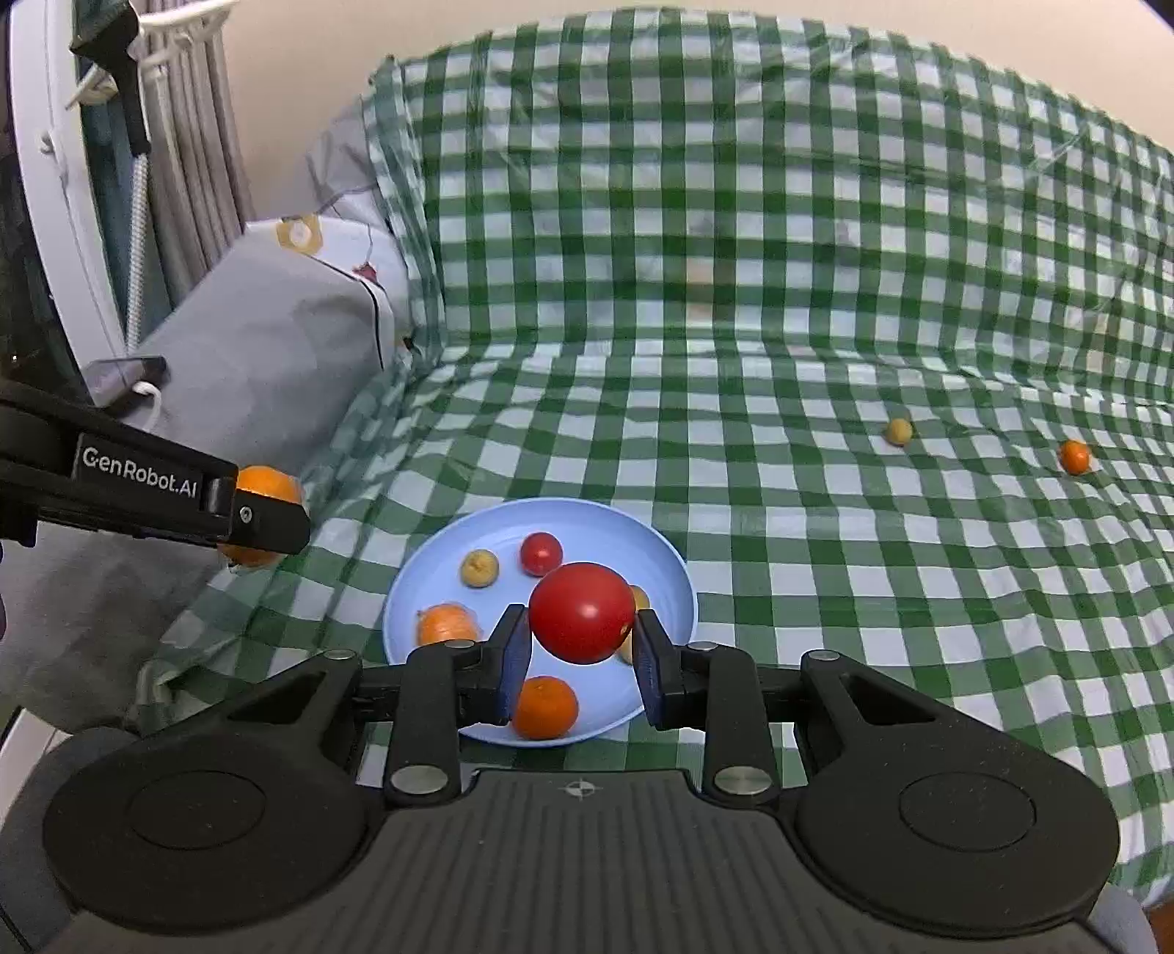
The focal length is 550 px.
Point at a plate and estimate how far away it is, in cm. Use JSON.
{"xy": [593, 531], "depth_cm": 39.7}
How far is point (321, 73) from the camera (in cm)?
66.5
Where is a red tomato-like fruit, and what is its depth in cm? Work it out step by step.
Location: (580, 607)
Edge pixels: (556, 656), (604, 567)
Size in pixels = sqrt((604 - 556)**2 + (656 - 567)**2) = 101 px
Real size ~ 2.7 cm
Depth = focal length * real size / size in pixels = 550 * 2.7 / 101 = 14.7 cm
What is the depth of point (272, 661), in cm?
31.9
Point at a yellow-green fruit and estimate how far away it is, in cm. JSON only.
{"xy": [478, 568], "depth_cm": 36.3}
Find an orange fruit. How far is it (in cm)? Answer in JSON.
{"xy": [548, 707], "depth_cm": 27.3}
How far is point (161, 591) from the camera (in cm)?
30.4
